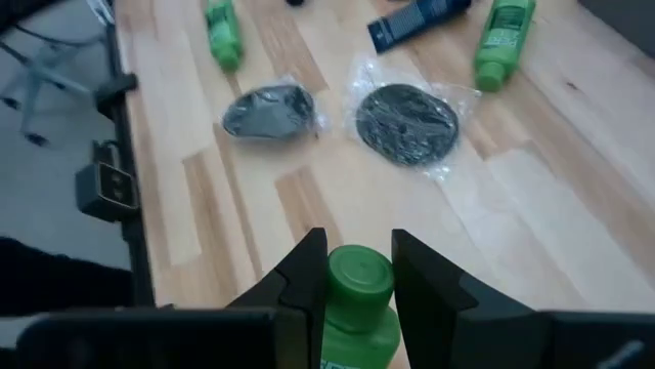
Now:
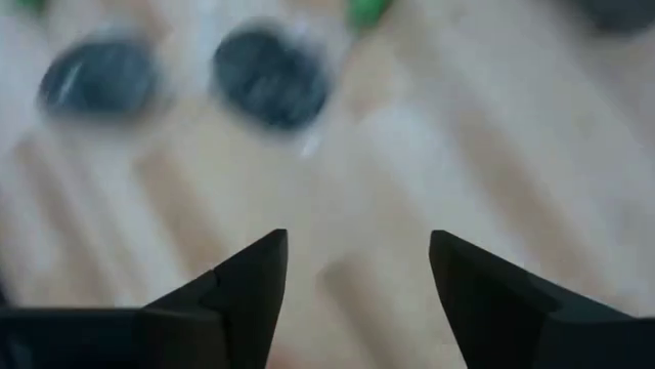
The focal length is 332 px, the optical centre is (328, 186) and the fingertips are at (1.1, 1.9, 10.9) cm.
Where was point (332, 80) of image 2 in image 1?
[457, 130]
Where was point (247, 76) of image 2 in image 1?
[383, 121]
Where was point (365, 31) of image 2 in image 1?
[489, 95]
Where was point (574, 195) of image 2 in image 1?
out of view
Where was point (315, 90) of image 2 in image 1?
[443, 136]
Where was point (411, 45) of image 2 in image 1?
[530, 108]
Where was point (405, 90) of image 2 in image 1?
[526, 141]
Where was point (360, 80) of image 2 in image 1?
[484, 131]
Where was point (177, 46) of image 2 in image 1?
[326, 99]
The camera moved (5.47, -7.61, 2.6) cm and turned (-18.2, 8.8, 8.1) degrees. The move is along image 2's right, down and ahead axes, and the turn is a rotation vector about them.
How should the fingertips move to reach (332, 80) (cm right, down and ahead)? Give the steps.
Match in image 1: (457, 130)
Lens distortion: small
Without the rotation = (457, 130) rotated by (18.2, -8.8, -8.1) degrees = (395, 1)
Shift in y = 1 - 80 = -79 px
Pixels from centre = 1 - 186 = -185 px
Depth = (focal length · move down - pixels from centre · move ahead) / shift = (332 · (-7.61) - (-185) · 2.6) / (-79) = (-2526.52 - (-481)) / (-79) = -2045.52 / (-79) = 25.9 cm
Right of the camera = (x - centre x) · depth / focal length = (332 - 328) · 25.9 / 332 = 0.3 cm
Down from the camera = (y - centre y) · depth / focal length = (80 - 186) · 25.9 / 332 = -8.3 cm
From the fingertips = (right, down, depth) - fingertips = (0.3, -8.3, 25.9) - (1.1, 1.9, 10.9) = (-0.8, -10.2, 15.0) cm
Is that point where the fingertips would close? no
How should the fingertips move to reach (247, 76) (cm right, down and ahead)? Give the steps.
Match in image 1: (383, 121)
Lens distortion: small
Without the rotation = (383, 121) rotated by (18.2, -8.8, -8.1) degrees = (316, -3)
Shift in y = -3 - 76 = -79 px
Pixels from centre = -3 - 186 = -189 px
Depth = (focal length · move down - pixels from centre · move ahead) / shift = (332 · (-7.61) - (-189) · 2.6) / (-79) = (-2526.52 - (-491.4)) / (-79) = -2035.12 / (-79) = 25.8 cm
Right of the camera = (x - centre x) · depth / focal length = (247 - 328) · 25.8 / 332 = -6.3 cm
Down from the camera = (y - centre y) · depth / focal length = (76 - 186) · 25.8 / 332 = -8.5 cm
From the fingertips = (right, down, depth) - fingertips = (-6.3, -8.5, 25.8) - (1.1, 1.9, 10.9) = (-7.4, -10.4, 14.9) cm
Is that point where the fingertips would close? no
